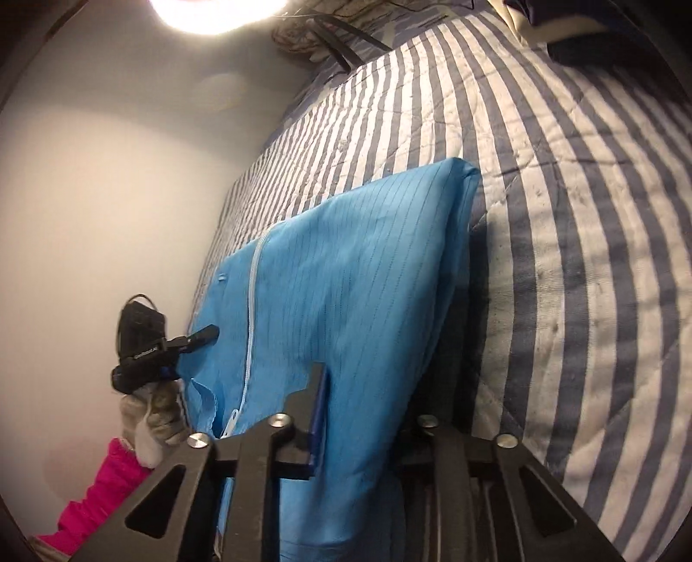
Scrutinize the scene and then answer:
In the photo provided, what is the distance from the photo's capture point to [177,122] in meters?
0.491

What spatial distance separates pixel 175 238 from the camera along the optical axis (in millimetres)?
530

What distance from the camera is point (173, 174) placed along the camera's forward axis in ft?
1.676

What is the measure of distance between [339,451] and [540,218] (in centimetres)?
13.8

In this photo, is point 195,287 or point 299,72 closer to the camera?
point 195,287

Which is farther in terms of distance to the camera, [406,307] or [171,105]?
[171,105]

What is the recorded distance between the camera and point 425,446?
0.075 meters

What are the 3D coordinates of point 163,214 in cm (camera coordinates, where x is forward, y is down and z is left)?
(50.3, -19.6, 43.0)

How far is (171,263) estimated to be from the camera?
1.722ft

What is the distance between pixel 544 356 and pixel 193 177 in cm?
73.6

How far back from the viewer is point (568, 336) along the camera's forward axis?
77mm

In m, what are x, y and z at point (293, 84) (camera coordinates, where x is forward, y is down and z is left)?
(0.746, -0.794, 0.190)

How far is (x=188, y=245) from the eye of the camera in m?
0.553

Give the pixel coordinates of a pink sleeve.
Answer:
(100, 493)

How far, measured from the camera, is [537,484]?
4.4 centimetres

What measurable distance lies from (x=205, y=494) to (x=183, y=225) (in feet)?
2.121

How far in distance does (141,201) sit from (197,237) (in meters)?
0.179

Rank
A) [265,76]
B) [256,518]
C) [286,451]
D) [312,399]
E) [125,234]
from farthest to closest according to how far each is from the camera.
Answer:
[265,76] → [125,234] → [312,399] → [286,451] → [256,518]
